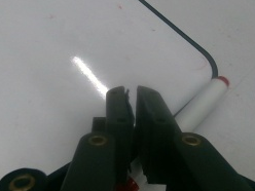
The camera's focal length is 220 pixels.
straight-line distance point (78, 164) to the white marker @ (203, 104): 3.7 inches
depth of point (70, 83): 4.8 inches
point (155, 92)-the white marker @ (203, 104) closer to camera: point (155, 92)
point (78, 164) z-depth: 2.4 inches
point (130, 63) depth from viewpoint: 5.3 inches
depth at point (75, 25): 5.5 inches
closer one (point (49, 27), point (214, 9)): point (49, 27)
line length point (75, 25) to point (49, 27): 0.6 inches
